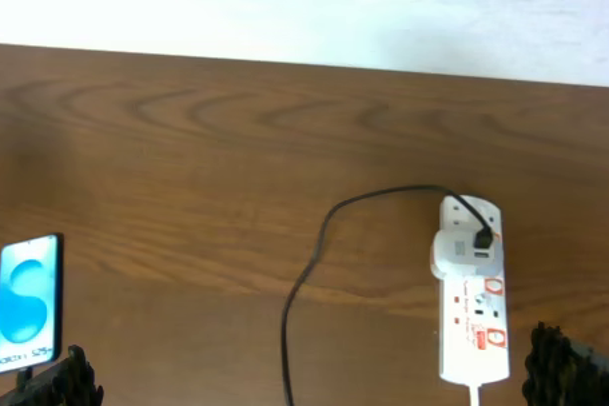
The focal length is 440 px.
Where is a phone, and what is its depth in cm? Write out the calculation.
Pixel: (28, 302)
Endpoints: (25, 366), (30, 239)
Size in the image = sqrt((30 - 25)**2 + (366 - 239)**2) = 127 px
Physical size ~ 15.4 cm
Distance from the camera = focal length * physical size / size in the image = 440 * 15.4 / 127 = 53.4 cm
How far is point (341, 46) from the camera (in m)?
0.603
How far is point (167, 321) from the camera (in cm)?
49.3
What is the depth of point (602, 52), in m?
0.547
